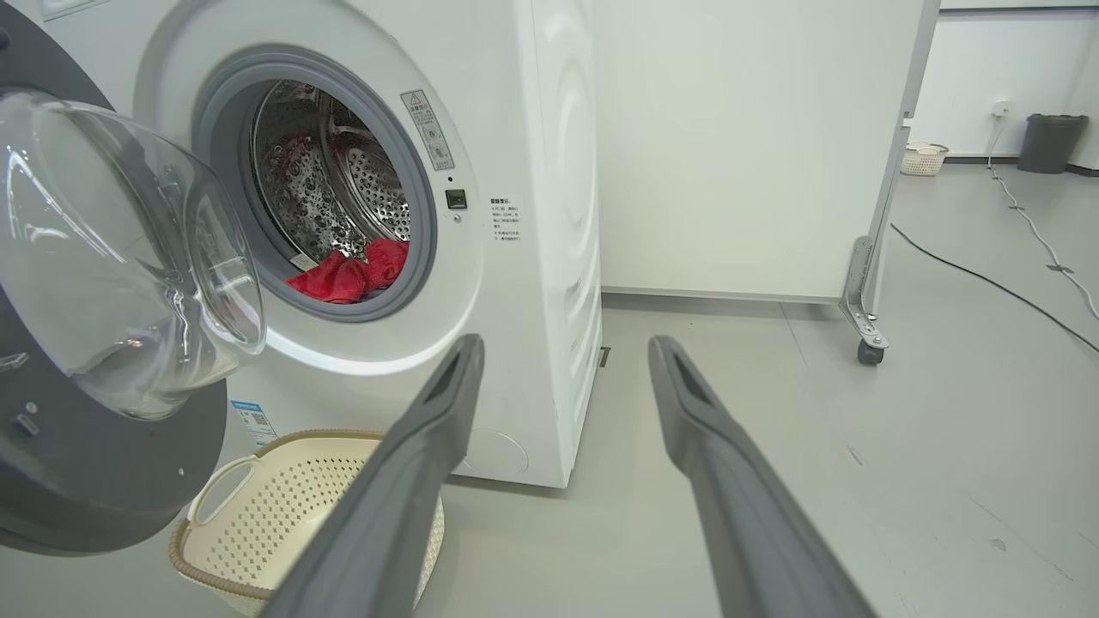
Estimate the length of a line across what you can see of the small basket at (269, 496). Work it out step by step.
Actual span: about 23.0 cm
Edges: (206, 586), (315, 431)
Span in the image = sqrt((315 - 206)^2 + (586 - 431)^2) = 189 px
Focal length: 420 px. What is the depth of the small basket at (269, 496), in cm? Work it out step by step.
Distance from the camera = focal length * actual span / span in the image = 420 * 23.0 / 189 = 51.1 cm
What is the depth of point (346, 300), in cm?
58.4
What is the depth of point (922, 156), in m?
2.088
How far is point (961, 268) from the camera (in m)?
1.159
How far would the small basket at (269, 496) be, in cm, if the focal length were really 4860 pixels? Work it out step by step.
Distance from the camera = focal length * actual span / span in the image = 4860 * 23.0 / 189 = 591.4 cm
